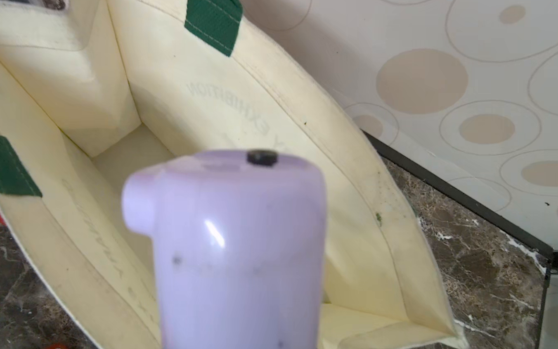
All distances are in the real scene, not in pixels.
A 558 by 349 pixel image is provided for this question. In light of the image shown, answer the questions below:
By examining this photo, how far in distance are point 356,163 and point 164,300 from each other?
0.531ft

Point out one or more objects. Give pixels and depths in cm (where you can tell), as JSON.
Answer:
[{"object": "tote bag", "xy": [276, 89], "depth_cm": 20.5}, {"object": "lilac flashlight", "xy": [239, 274]}]

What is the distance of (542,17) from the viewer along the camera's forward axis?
0.304 meters

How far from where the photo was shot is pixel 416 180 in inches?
19.27

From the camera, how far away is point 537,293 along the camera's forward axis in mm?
509

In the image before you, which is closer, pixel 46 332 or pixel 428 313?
pixel 428 313

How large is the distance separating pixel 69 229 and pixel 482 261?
22.54 inches

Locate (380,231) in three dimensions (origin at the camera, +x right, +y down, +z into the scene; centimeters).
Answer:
(6.8, 3.8, 20.2)

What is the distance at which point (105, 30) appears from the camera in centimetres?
19.5

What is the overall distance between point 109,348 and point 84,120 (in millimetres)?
201

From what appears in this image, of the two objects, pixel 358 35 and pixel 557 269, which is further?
pixel 557 269

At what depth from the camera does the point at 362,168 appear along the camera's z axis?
0.645ft

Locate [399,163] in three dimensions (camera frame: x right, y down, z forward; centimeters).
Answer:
(19.3, -1.5, 49.5)

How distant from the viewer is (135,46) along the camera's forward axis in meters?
0.228

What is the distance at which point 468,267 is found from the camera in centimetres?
47.9

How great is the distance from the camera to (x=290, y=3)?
377mm

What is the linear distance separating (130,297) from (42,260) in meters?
0.056

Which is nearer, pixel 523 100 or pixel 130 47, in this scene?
pixel 130 47
